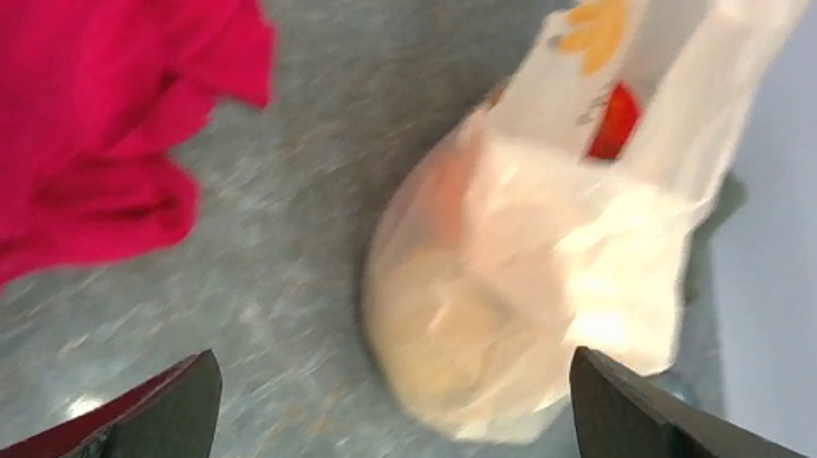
**Question:** Teleop check — nudging the hand 0.029 metres forward, would it still be short of the plastic bag @ <520, 250>? True or false?
**Answer:** True.

**Question:** does the gripper need to shift left to line up with the red cloth @ <53, 26>
True or false?
**Answer:** True.

**Question:** Which way should I jog the tool to line it up with the plastic bag @ <520, 250>, left or right?
**Answer:** Right.

**Question:** Report the distance the red cloth @ <53, 26> lies ahead of the fingertips along the gripper's heading.
**Answer:** 0.18 metres.

